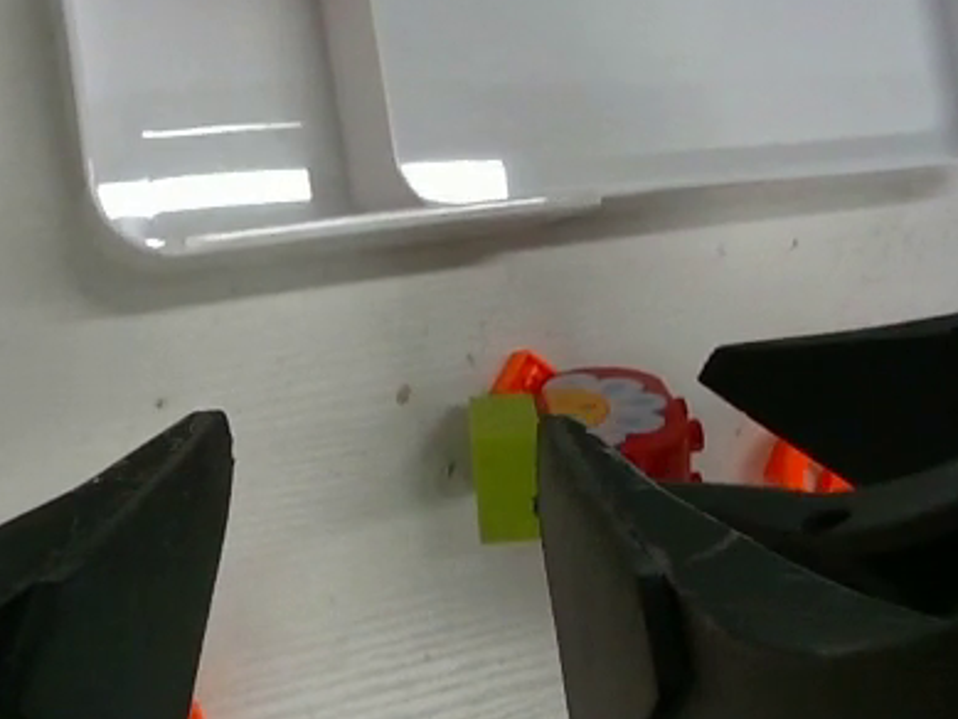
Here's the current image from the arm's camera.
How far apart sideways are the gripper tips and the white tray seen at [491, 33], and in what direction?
Right by 2.5 cm.
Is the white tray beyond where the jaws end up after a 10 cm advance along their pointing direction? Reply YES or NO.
YES.
